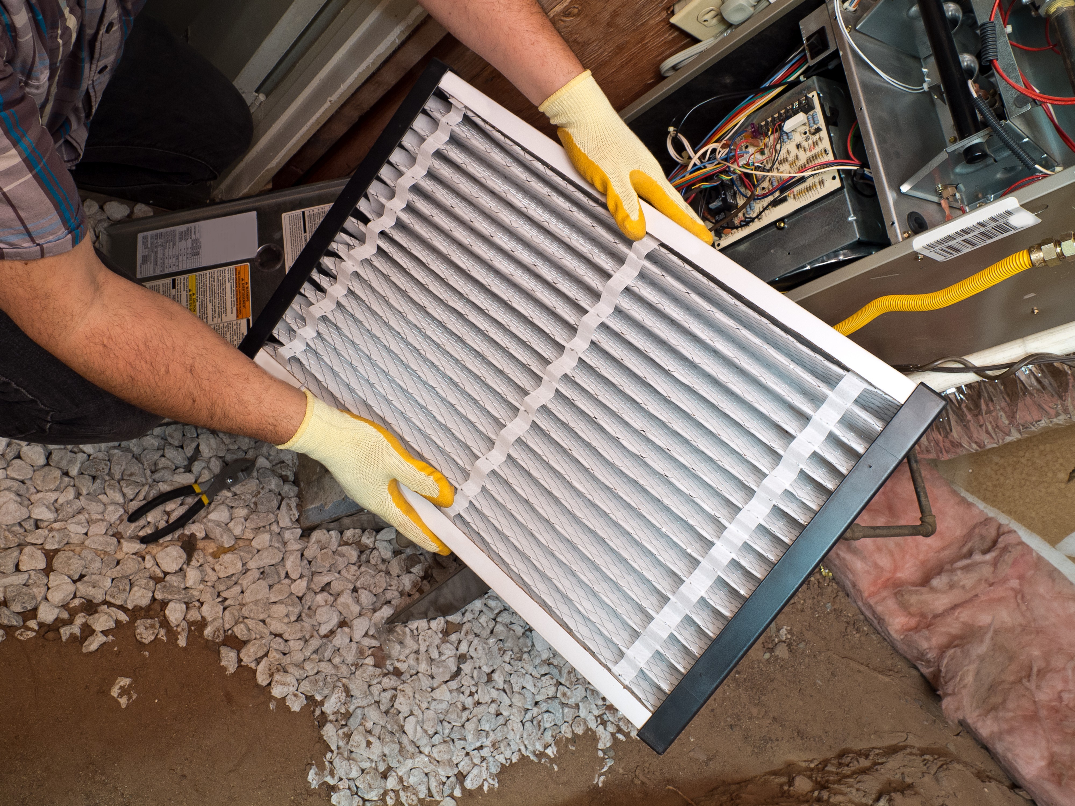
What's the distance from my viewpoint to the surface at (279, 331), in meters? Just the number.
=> 0.830
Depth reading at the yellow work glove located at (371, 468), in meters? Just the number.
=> 0.832
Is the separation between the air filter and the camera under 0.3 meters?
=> no
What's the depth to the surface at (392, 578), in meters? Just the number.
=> 1.221
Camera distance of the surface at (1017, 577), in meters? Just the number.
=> 1.150
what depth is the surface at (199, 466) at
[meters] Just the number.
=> 1.209
